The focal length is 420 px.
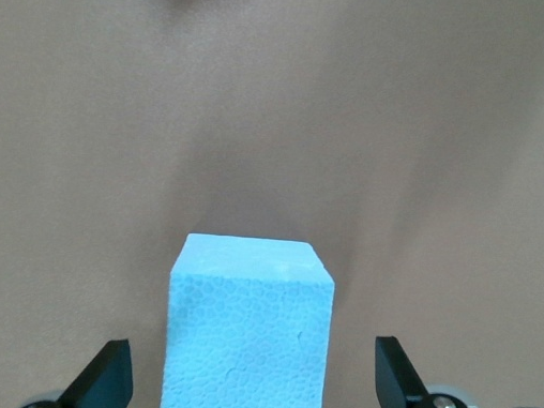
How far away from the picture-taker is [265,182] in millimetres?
201

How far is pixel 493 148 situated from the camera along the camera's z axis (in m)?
0.21

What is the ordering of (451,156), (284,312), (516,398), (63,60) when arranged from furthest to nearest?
(516,398) > (451,156) > (63,60) > (284,312)

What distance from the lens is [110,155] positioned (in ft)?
0.63

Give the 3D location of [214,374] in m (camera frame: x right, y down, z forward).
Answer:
(-0.020, 0.060, 0.147)

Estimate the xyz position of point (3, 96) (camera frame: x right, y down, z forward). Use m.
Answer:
(-0.120, -0.048, 0.185)

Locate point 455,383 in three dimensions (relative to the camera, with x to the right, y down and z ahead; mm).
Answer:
(101, 99, 225)

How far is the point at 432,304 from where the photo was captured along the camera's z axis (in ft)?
0.71

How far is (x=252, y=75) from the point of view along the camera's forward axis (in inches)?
7.61

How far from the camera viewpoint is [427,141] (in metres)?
0.20

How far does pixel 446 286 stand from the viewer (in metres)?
0.22

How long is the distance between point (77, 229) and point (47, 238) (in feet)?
0.05

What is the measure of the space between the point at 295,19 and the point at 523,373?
225 millimetres

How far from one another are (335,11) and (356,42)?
1.7 centimetres

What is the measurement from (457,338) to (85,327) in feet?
0.63

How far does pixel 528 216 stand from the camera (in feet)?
0.71

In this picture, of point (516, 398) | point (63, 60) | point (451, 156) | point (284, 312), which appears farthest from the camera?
point (516, 398)

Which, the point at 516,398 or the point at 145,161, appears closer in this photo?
the point at 145,161

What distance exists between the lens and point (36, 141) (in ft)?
0.62

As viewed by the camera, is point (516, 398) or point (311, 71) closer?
point (311, 71)

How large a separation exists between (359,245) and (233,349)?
9.0cm

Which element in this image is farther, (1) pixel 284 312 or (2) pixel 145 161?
(2) pixel 145 161

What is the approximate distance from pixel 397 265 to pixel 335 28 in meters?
0.12
